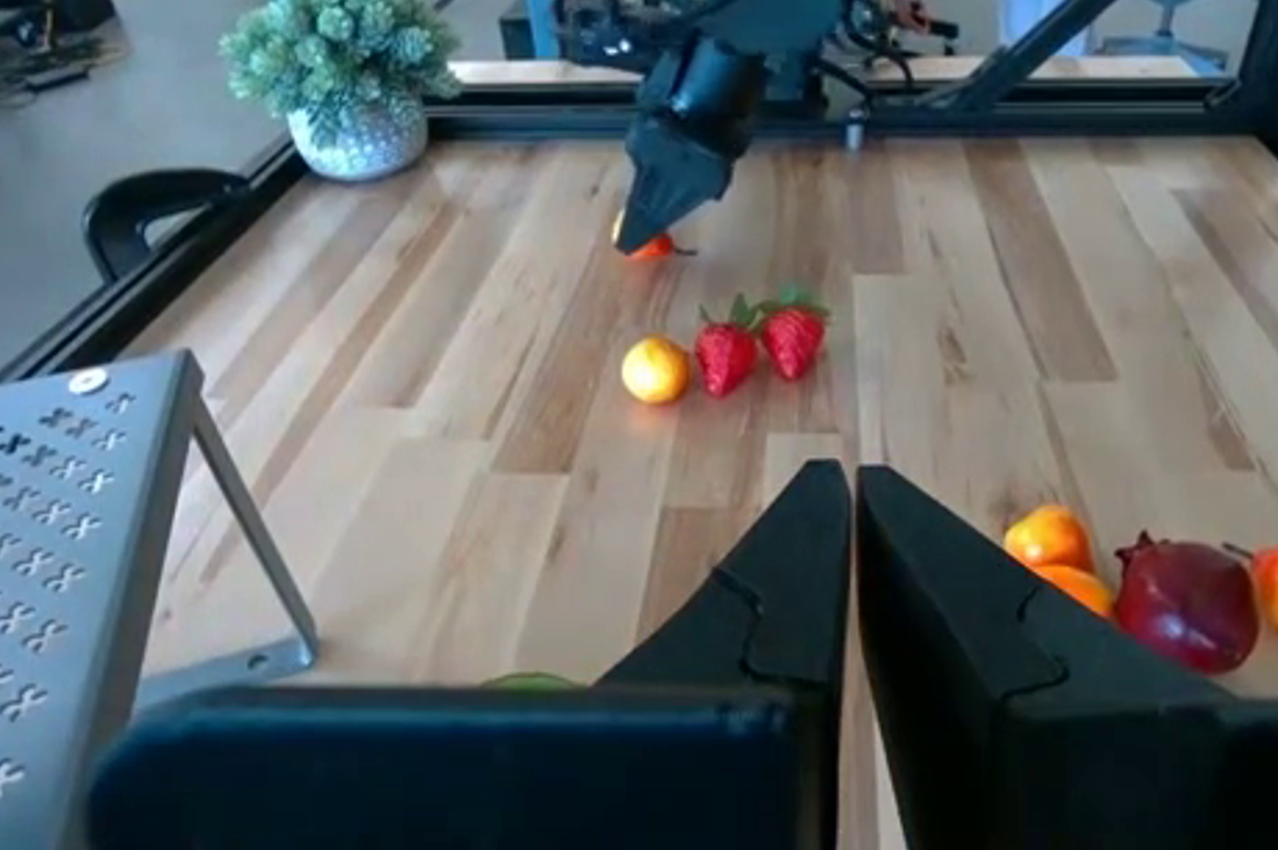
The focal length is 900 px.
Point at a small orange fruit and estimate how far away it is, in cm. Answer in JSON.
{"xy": [1046, 537], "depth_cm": 34.1}
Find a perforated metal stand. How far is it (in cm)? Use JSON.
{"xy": [26, 470], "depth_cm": 22.2}
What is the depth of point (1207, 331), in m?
0.487
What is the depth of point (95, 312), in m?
0.505
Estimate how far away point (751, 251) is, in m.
0.572
